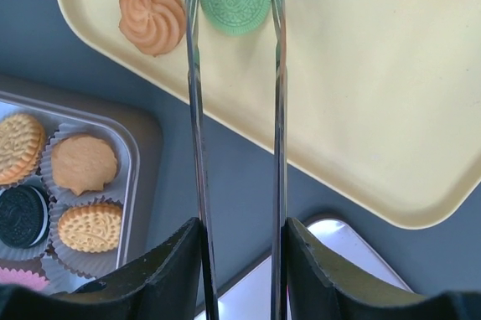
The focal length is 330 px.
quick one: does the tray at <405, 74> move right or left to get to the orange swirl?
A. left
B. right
A.
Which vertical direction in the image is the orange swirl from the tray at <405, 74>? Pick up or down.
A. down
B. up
B.
